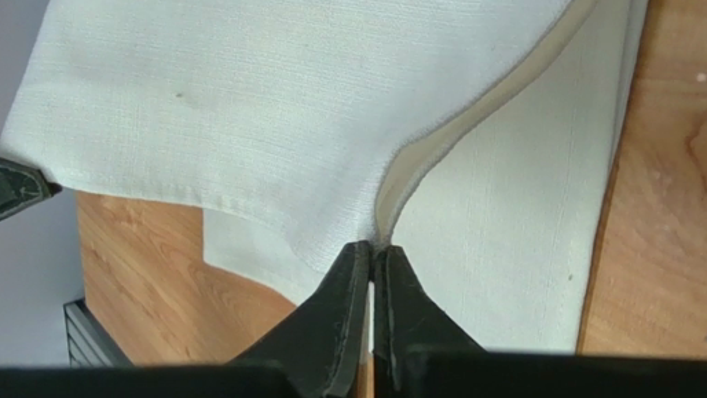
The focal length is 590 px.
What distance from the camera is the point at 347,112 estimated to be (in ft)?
0.661

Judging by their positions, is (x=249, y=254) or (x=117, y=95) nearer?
(x=117, y=95)

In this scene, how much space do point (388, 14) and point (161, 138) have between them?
10.9 centimetres

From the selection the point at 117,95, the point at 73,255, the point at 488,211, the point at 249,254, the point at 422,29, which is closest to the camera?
the point at 422,29

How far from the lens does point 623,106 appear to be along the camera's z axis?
17.9 centimetres

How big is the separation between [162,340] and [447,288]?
0.336 metres

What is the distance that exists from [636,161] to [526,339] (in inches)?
3.25

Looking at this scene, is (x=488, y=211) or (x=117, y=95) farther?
(x=117, y=95)

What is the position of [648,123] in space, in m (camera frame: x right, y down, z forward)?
(0.089, -0.023, 0.174)

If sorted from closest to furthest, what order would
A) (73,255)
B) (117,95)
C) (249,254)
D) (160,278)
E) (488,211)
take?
(488,211) → (117,95) → (249,254) → (160,278) → (73,255)

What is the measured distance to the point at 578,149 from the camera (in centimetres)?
19.2

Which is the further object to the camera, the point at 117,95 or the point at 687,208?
the point at 117,95

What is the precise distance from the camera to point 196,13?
0.785 ft

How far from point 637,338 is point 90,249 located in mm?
533

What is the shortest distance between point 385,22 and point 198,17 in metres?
0.084

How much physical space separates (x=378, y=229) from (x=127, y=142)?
14.8cm

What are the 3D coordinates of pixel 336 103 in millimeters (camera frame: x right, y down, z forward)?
(-6, -33, 205)

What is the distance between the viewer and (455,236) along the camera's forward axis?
0.240 meters

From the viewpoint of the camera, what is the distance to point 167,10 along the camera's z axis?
24.5 centimetres

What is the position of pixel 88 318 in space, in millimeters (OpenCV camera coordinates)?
(-294, 133, 669)

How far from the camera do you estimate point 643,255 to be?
185 mm

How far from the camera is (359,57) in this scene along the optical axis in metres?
0.204

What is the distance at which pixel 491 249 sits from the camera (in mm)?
228
